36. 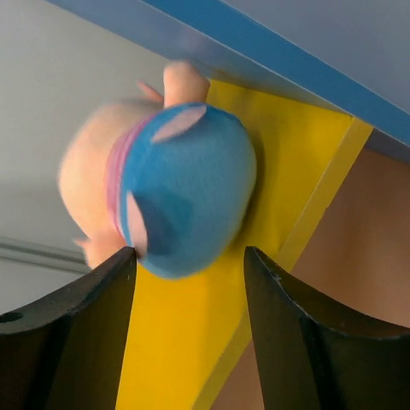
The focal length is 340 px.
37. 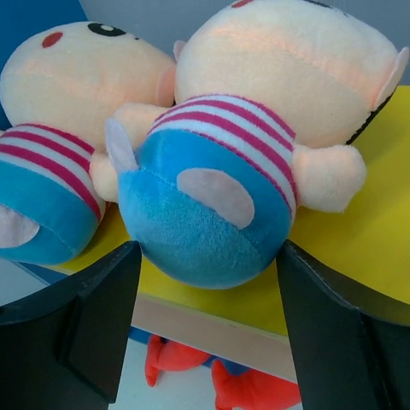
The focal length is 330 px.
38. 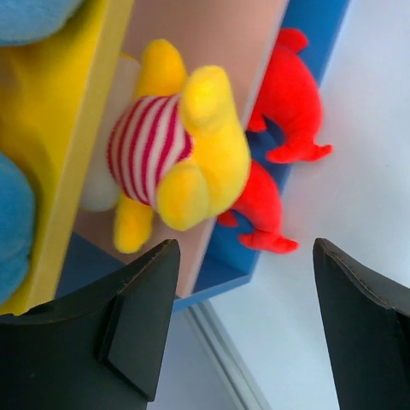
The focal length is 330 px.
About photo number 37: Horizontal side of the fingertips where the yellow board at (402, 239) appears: right
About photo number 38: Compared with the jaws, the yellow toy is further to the left in the image.
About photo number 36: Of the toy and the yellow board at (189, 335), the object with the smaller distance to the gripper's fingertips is the toy.
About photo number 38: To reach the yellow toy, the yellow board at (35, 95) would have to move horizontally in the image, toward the right.
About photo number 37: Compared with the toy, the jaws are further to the right in the image.
